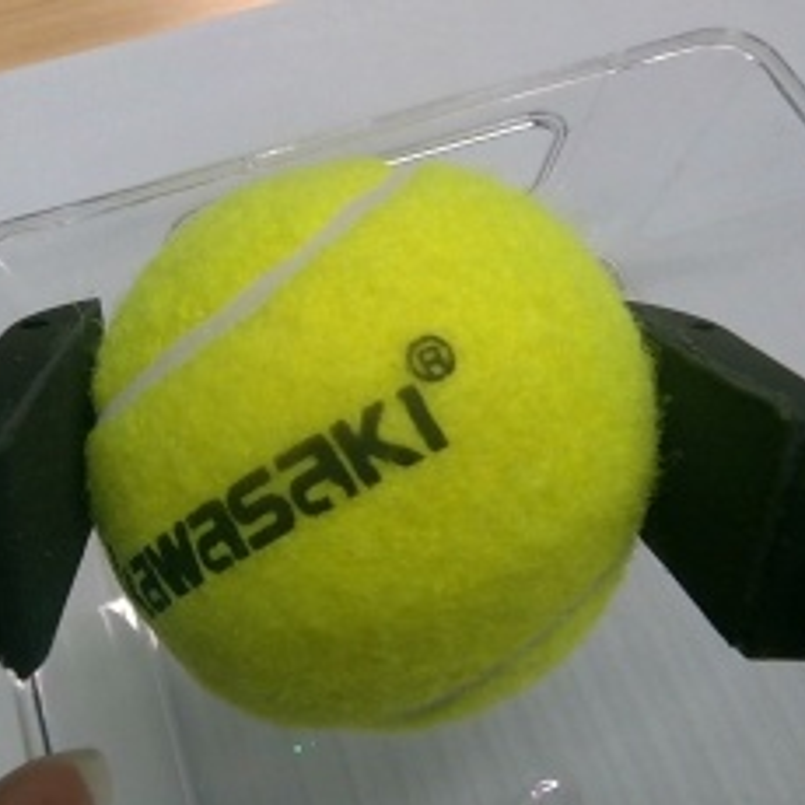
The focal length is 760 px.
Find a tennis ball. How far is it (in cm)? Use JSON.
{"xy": [372, 446], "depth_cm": 7.7}
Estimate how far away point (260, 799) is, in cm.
16.0
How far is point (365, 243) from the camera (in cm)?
8.0
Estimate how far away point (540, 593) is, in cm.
8.1
